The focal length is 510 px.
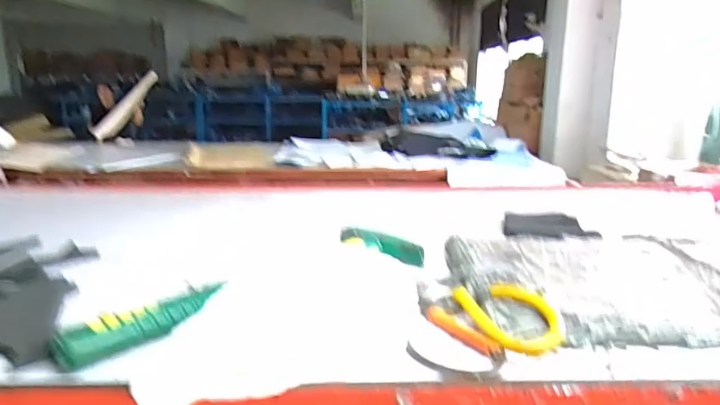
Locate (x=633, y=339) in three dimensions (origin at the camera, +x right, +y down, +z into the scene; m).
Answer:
(0.175, 0.088, 0.325)

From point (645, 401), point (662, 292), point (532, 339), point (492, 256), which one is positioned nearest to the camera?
point (645, 401)

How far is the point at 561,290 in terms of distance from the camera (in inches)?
15.08

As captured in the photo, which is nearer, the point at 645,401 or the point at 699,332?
the point at 645,401

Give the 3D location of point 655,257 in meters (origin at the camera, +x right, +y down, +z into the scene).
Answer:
(0.263, 0.049, 0.450)

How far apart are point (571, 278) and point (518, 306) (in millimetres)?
82

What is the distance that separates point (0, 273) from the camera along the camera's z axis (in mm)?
459

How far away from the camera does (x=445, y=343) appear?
1.094 feet

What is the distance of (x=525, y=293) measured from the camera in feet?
1.189

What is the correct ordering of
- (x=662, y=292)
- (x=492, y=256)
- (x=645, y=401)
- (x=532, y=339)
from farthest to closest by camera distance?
(x=492, y=256) > (x=662, y=292) > (x=532, y=339) > (x=645, y=401)

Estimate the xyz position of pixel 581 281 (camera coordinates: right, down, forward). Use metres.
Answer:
(0.176, 0.063, 0.403)

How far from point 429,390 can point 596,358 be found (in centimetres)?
11.2

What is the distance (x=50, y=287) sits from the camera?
40.5cm

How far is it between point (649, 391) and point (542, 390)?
0.061m

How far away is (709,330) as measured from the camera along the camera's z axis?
1.066 feet

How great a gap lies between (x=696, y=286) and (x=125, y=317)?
1.352 feet

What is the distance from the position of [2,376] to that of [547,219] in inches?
21.26

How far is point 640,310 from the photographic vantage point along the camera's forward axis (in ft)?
1.122

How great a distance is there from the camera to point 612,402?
0.284 metres

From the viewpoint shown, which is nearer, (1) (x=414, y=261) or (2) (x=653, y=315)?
(2) (x=653, y=315)

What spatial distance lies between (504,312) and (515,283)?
0.147 feet

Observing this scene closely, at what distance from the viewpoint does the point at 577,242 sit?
50.3 cm
